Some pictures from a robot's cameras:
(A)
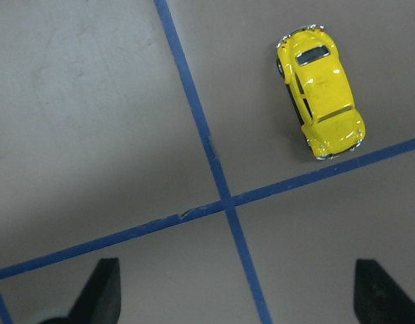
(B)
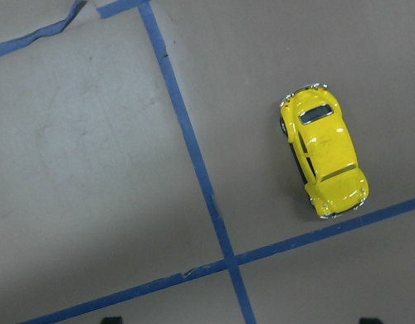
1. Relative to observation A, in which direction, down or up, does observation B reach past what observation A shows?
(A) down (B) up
(B) up
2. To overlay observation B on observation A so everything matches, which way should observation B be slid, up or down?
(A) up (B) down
(A) up
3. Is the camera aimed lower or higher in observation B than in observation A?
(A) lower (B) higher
(B) higher
